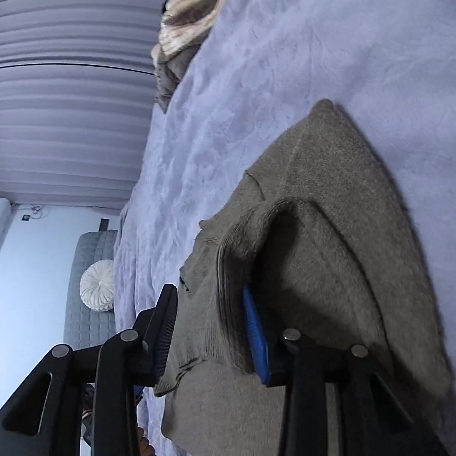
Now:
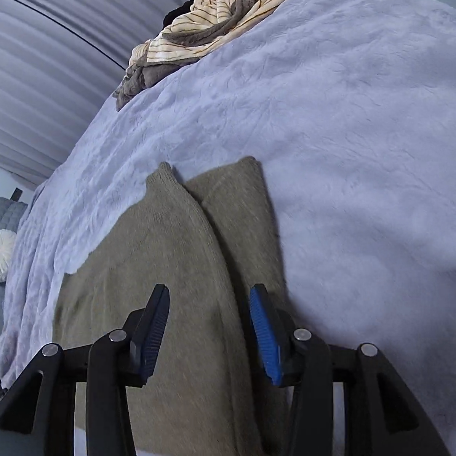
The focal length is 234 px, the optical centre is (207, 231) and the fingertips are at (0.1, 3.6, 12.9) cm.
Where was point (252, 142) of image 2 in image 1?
[317, 81]
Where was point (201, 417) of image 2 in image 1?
out of view
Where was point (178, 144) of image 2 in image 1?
[231, 120]
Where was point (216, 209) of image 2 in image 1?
[306, 188]
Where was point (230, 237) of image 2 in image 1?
[340, 226]
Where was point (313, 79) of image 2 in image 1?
out of view
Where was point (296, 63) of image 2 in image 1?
out of view
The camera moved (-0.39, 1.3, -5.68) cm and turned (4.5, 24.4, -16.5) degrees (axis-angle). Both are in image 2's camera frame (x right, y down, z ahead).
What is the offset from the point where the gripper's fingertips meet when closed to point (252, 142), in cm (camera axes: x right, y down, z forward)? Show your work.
In image 1: (317, 81)
Lens distortion: too large to triangulate
Depth ≈ 19.9 cm
Right of the camera ≈ 4.2 cm
Down from the camera ≈ -8.1 cm
From the fingertips = (right, down, depth) - fingertips = (4.2, -8.1, 19.9) - (0.1, 3.6, 12.9) = (4.1, -11.7, 7.0) cm
If I closed now, would that point be between the fingertips? no
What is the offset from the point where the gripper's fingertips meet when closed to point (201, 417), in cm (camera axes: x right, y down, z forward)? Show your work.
In image 1: out of view, so can't triangulate
Depth ≈ 11.5 cm
Right of the camera ≈ -0.4 cm
Down from the camera ≈ 11.9 cm
From the fingertips = (right, down, depth) - fingertips = (-0.4, 11.9, 11.5) - (0.1, 3.6, 12.9) = (-0.5, 8.3, -1.4) cm
If I closed now, would that point be between the fingertips? no
